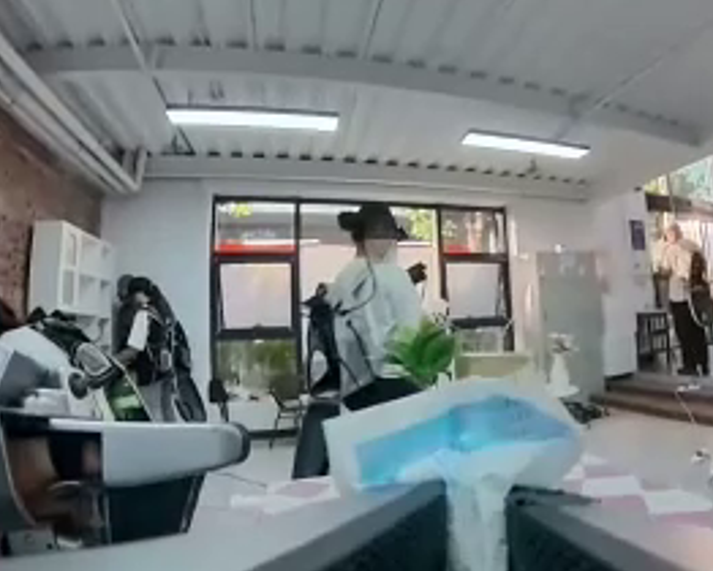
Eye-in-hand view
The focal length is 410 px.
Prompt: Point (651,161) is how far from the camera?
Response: 12.0ft

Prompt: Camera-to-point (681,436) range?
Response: 8.2ft

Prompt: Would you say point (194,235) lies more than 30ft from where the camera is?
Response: no

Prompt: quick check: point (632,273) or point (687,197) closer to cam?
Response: point (687,197)

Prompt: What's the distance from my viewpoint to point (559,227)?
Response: 14.3ft

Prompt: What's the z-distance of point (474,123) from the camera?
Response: 11.5ft

